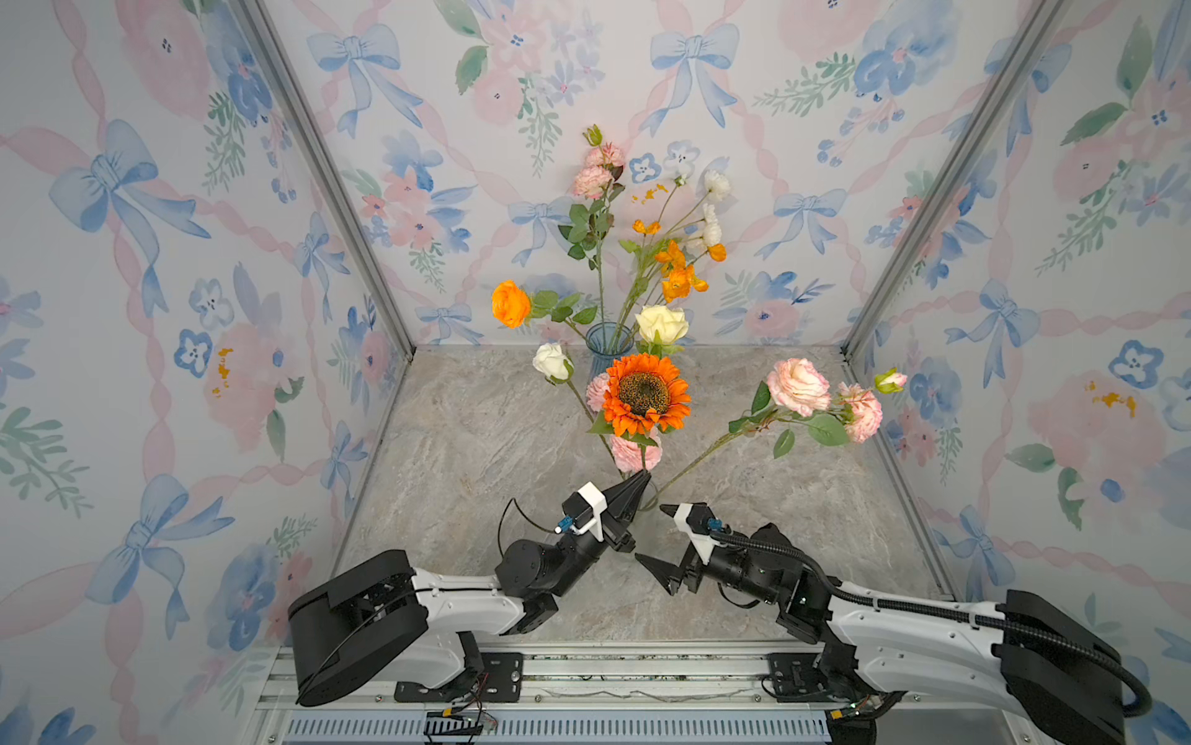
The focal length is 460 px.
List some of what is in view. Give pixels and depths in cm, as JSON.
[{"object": "large orange ranunculus stem", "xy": [513, 308], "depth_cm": 72.0}, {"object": "pink rose flower stem", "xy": [588, 223], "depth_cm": 89.0}, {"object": "white flower stem", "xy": [708, 230], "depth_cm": 86.4}, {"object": "orange poppy flower stem", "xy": [679, 278], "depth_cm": 83.4}]
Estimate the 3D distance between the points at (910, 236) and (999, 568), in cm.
66.9
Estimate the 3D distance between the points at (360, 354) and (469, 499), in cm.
42.5
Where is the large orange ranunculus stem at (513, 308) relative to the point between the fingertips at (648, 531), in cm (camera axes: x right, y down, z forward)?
-21.2, -35.5, -2.6
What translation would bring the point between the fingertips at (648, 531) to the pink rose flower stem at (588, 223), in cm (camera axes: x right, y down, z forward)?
-10.0, -55.0, 14.4
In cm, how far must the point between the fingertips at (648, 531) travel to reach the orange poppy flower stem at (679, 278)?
44.4
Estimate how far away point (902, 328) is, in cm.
107.3
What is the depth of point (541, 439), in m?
1.06
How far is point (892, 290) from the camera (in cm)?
108.4
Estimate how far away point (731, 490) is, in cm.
97.7
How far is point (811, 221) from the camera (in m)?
0.99
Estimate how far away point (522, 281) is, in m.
1.11
